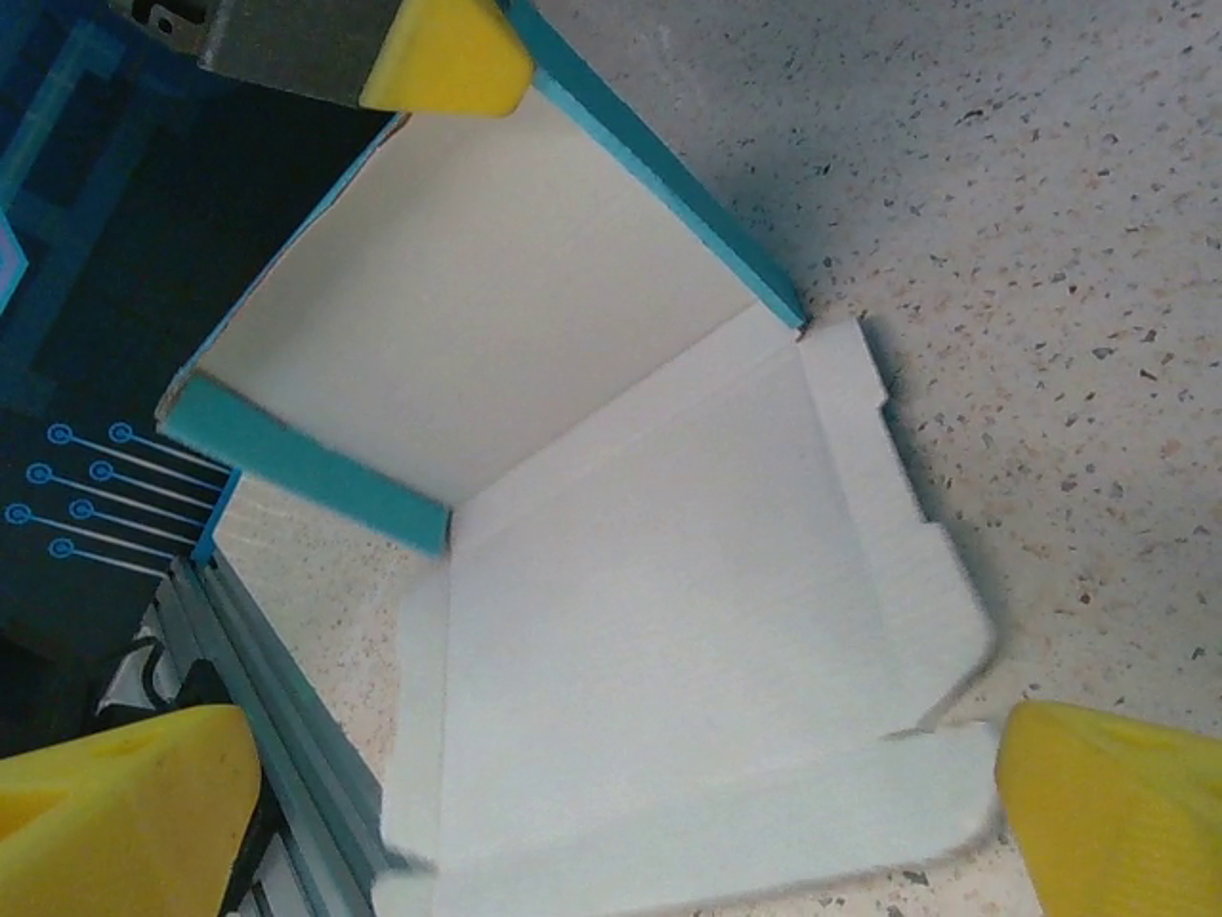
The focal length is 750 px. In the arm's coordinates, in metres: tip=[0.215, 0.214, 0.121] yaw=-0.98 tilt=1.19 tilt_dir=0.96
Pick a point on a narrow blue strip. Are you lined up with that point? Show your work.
Narrow blue strip: pixel (210, 419)
Where the gripper would land if lowered vertically: (973, 833)
Offset right in the picture ≈ -0.205 m
Offset up in the picture ≈ 0.154 m
Picture right, in the arm's axes = (cos(yaw), sin(yaw)) = (cos(-0.98), sin(-0.98)) = (0.557, -0.830)
Picture up, in the arm's axes = (-sin(yaw), cos(yaw)) = (0.830, 0.557)
Move = offset right · picture right + offset up · picture up = -0.205 · (0.557, -0.830) + 0.154 · (0.830, 0.557) = (0.014, 0.256) m
Target = tip + move = (0.215, 0.214) + (0.014, 0.256) = (0.229, 0.470) m
Distance to move = √(0.014² + 0.256²) = 0.256 m
Lined up (within 0.02 m)? 0.256 ≥ 0.02, so no
